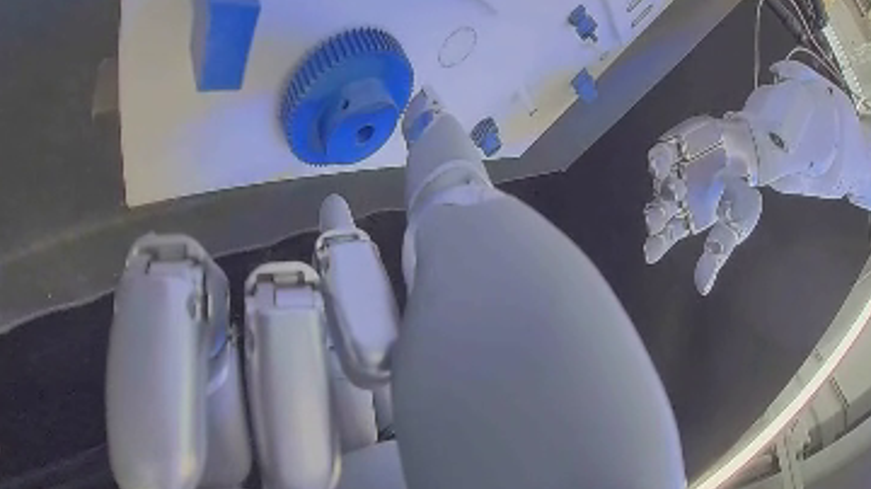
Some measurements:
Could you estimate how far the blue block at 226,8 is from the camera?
5.5 centimetres
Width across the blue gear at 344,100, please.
4.5 centimetres
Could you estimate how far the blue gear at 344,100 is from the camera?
11.5 centimetres
